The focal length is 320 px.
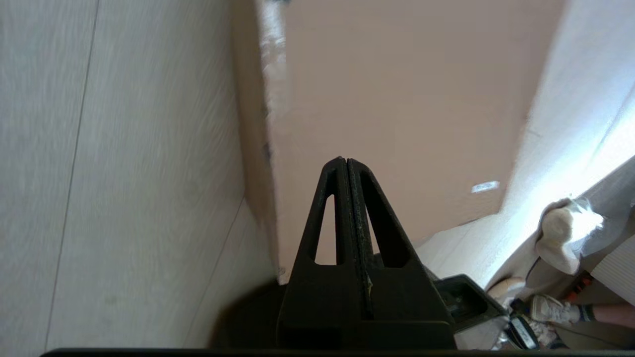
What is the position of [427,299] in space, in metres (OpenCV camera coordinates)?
(0.025, 0.027, 0.073)

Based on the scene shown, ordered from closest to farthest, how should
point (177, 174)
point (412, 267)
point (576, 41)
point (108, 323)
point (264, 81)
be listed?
point (412, 267) → point (264, 81) → point (177, 174) → point (108, 323) → point (576, 41)

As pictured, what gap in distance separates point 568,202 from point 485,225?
1.053 feet

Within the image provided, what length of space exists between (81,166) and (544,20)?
1.747ft

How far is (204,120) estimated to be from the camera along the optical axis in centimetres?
38.1

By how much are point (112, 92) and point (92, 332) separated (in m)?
0.374

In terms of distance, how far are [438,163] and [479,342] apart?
0.810ft

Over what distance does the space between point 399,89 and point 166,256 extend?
38.3 centimetres

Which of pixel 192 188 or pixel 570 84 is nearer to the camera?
pixel 192 188

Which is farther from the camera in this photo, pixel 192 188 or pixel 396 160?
pixel 192 188

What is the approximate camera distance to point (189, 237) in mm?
458

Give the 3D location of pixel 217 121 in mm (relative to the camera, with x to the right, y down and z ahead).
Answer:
(-121, -72, 387)

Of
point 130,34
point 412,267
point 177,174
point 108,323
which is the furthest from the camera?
point 108,323

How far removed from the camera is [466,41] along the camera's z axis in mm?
320

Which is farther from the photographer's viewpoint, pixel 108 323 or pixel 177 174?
pixel 108 323

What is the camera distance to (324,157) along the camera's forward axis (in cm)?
31.1

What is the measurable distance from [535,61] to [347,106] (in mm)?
252

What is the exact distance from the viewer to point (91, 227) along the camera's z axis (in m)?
0.397

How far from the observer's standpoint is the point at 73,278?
423 millimetres

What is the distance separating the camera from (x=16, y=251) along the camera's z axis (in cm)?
37.5

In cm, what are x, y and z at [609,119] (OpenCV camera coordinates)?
(71.2, -15.3, 78.8)

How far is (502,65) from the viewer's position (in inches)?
14.04

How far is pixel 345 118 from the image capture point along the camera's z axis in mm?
301
